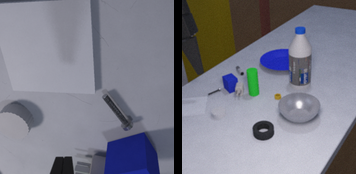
the charger seen at <93, 172> distance from lens: 230 millimeters
the bolt seen at <124, 121> range from camera: 208 millimeters
pixel <154, 85> depth estimate: 190 millimeters
